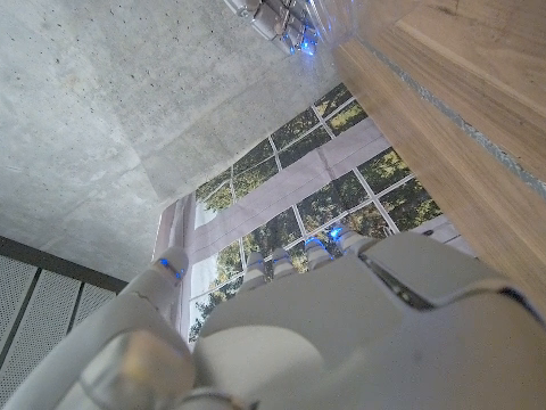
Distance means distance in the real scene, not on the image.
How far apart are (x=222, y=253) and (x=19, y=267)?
3.253ft

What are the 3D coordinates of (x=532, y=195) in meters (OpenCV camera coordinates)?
(0.262, -0.009, 0.253)

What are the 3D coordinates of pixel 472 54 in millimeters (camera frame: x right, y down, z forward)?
(197, -136, 250)

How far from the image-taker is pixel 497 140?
26.9cm

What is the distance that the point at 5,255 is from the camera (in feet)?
3.541

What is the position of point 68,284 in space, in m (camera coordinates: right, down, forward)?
(-0.975, 0.349, 1.227)

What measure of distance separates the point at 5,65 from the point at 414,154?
106.2cm

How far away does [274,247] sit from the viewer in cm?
68.1

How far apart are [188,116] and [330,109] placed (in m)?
0.489

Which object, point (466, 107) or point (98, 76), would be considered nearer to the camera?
point (466, 107)

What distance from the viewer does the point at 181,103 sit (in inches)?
33.76

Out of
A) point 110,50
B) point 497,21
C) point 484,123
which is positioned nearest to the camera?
point 497,21

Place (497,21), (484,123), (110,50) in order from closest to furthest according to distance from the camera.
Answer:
(497,21) < (484,123) < (110,50)

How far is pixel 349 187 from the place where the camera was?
2.171 ft

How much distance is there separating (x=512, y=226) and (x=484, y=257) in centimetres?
13.9

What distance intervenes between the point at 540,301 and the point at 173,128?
0.979 m

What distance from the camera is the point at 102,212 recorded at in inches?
43.26

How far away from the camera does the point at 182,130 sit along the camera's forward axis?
36.19 inches

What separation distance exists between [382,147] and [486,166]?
38.3 cm

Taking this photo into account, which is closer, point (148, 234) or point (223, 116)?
point (223, 116)

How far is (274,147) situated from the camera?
929mm

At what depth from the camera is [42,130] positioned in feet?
2.746
